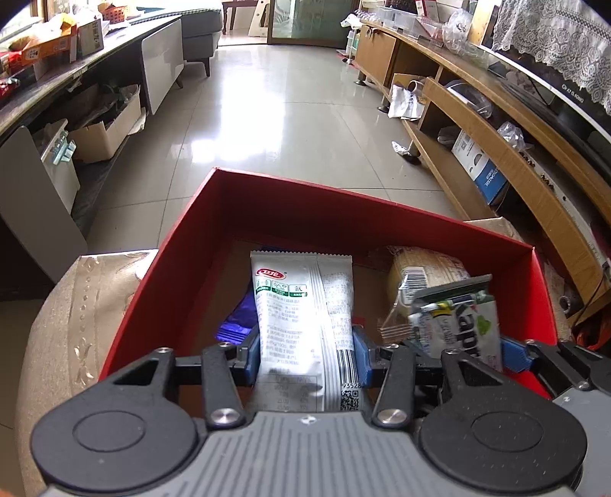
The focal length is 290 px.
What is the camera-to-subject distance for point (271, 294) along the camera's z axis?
0.506ft

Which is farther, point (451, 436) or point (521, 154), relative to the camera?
point (521, 154)

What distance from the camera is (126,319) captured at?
125 mm

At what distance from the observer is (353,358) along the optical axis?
0.435 feet

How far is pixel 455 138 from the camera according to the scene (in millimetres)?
698

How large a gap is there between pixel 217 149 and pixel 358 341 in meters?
0.826

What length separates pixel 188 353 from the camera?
18.2cm

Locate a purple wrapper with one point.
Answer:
[237,321]

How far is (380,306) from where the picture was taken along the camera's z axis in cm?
22.4

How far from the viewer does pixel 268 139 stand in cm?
84.7

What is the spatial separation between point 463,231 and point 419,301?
0.081m

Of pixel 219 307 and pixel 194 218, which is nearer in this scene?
pixel 194 218

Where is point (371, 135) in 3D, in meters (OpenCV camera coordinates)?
(0.229, -0.480, 0.951)

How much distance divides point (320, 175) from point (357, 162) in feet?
0.487

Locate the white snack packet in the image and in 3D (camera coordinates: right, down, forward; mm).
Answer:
(301,317), at (-4, 27, 147)

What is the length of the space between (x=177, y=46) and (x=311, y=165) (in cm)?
87.0

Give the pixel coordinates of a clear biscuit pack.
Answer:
(424, 271)

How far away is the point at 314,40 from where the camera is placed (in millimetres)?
1877

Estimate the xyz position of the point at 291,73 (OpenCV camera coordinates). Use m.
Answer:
(-0.098, -1.056, 1.307)

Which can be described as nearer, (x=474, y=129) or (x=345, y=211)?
(x=345, y=211)

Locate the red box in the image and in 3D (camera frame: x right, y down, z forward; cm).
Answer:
[183,244], at (-8.2, -1.4, 17.2)
